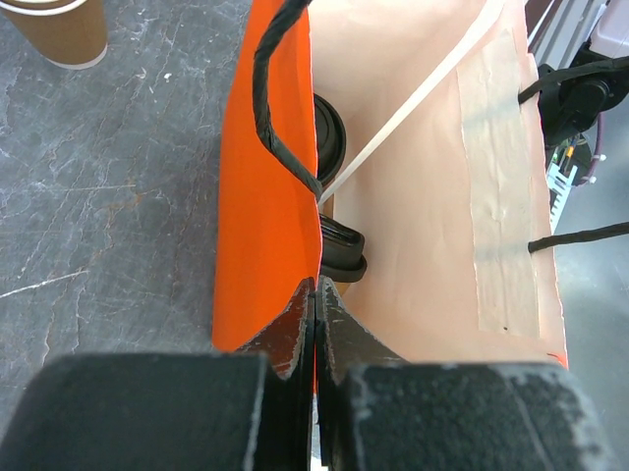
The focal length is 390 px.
Along the camera's viewing axis, the spot at pixel (183, 24) is 412 millimeters out.
The spot at pixel (68, 35) is at a depth of 321 millimeters.
The picture puts the spot at pixel (157, 325) at a depth of 349 millimeters.
